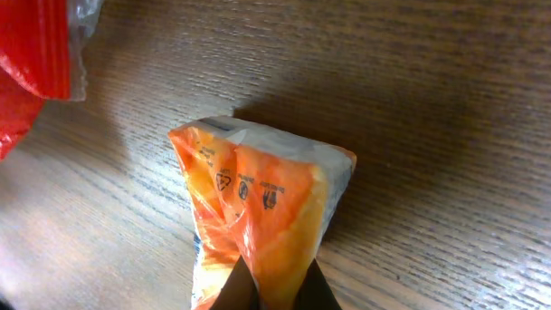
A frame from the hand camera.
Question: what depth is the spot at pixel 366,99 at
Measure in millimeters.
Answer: About 80 mm.

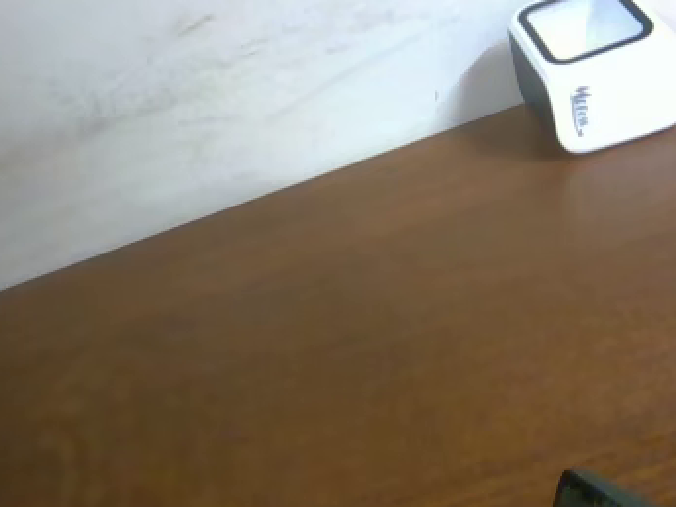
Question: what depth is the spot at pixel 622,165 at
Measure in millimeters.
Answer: About 481 mm.

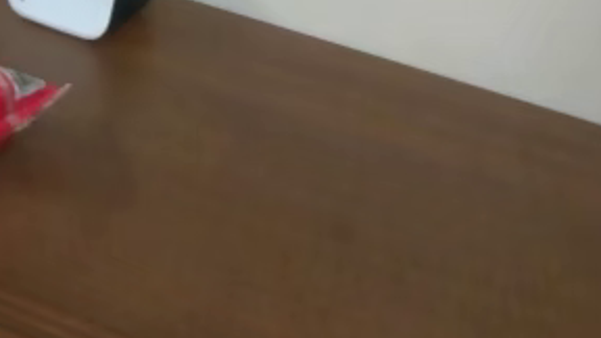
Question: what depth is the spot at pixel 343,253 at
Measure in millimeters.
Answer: About 389 mm.

